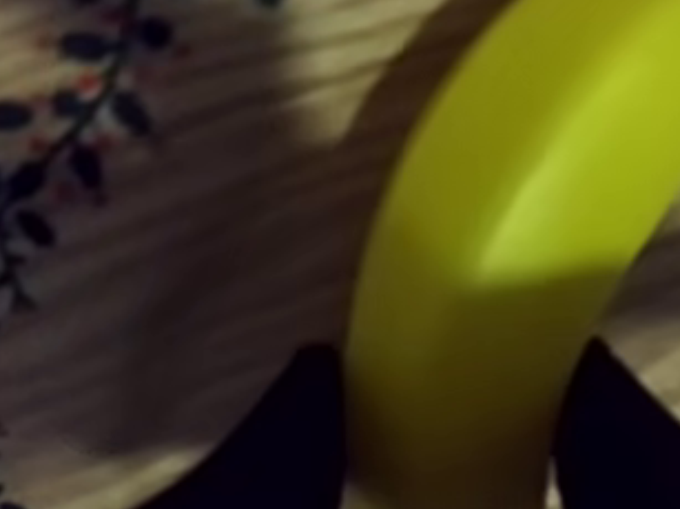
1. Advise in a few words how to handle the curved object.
Grip gently across its narrow width.
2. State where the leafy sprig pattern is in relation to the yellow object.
The leafy sprig pattern is on the surface to the left of the yellow object.
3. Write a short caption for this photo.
A smooth, curved yellow object that looks like a banana sits between two dark gripper fingers above a leaf-patterned surface.
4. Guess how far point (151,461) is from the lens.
16.2 centimeters.
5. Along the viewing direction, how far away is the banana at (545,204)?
10.3 centimeters.
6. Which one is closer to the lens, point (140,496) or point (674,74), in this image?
Point (674,74).
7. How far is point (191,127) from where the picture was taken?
13.1 centimeters.
